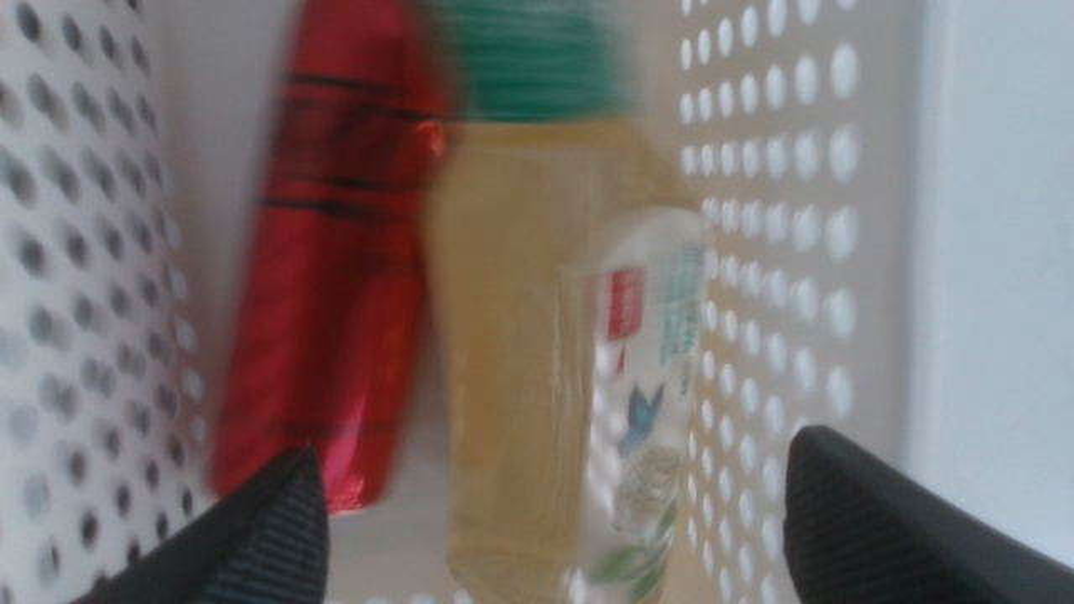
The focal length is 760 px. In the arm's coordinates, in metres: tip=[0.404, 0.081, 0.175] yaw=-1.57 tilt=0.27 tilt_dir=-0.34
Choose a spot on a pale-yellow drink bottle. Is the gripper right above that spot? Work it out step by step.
Pale-yellow drink bottle: pixel (546, 351)
Going straight down, the gripper lands at: (536, 418)
Error right in the picture ~ 0.003 m
Error up in the picture ~ 0.015 m
Picture right, in the arm's axes = (cos(yaw), sin(yaw)) = (cos(-1.57), sin(-1.57)) = (0.001, -1.000)
Picture up, in the arm's axes = (-sin(yaw), cos(yaw)) = (1.000, 0.001)
Move = error right * picture right + error up * picture up = 0.003 * (0.001, -1.000) + 0.015 * (1.000, 0.001) = (0.015, -0.003) m
Goal = tip + move = (0.404, 0.081) + (0.015, -0.003) = (0.419, 0.078) m
Length of the move = sqrt(0.015**2 + (-0.003)**2) = 0.015 m
Lined up (within 0.02 m)? 0.015 < 0.02, so yes
